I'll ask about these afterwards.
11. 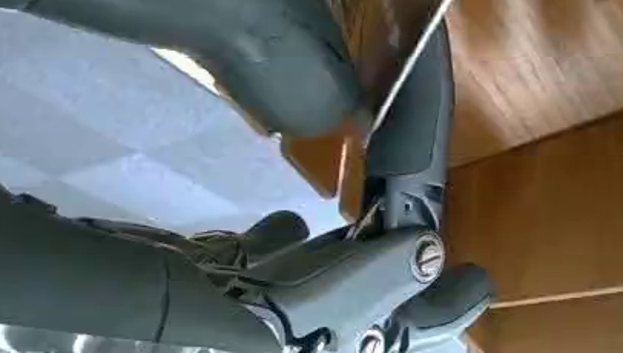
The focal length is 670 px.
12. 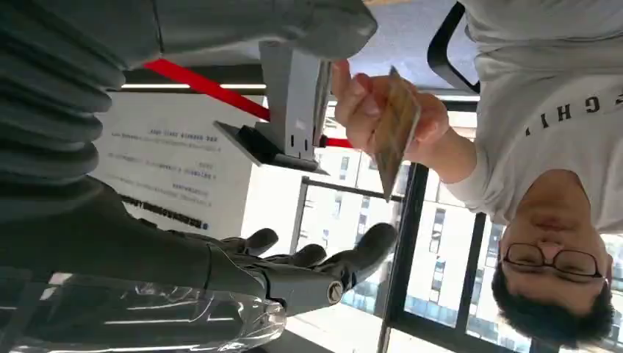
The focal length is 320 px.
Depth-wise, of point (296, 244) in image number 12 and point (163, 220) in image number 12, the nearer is point (163, 220) in image number 12.
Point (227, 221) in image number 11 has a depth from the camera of 9 feet.
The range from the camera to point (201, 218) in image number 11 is 9 feet.
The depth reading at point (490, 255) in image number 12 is 10 feet.
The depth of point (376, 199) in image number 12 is 13 feet.
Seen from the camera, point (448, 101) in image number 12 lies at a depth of 12 feet.
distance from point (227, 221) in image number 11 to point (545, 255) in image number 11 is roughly 9 feet
